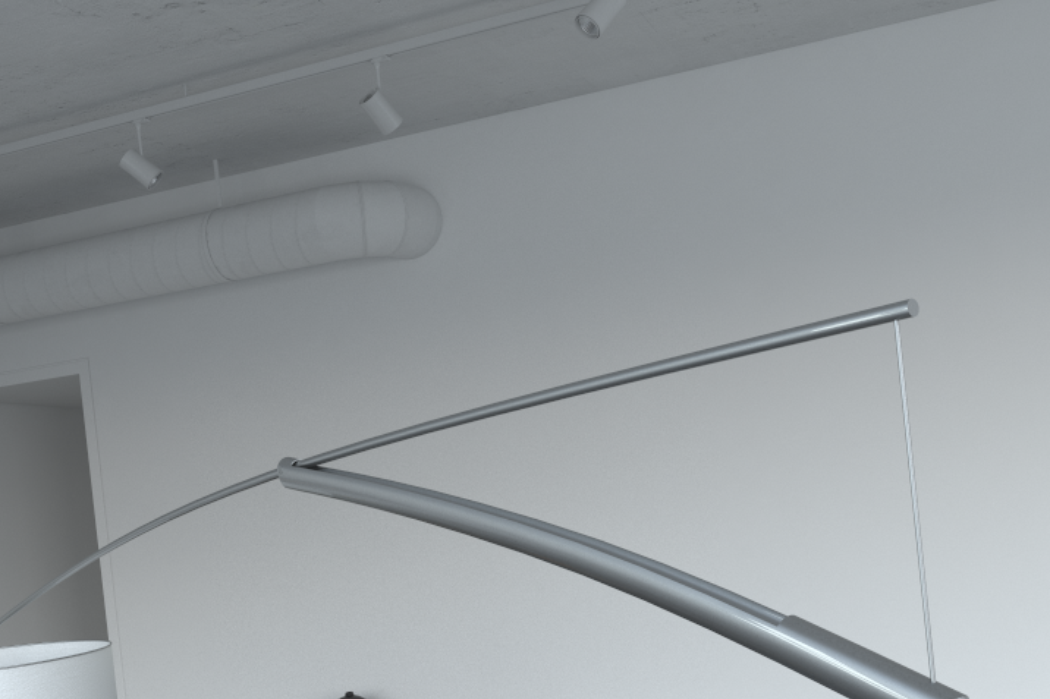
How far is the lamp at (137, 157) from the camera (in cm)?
475.1
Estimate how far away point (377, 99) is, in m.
4.310
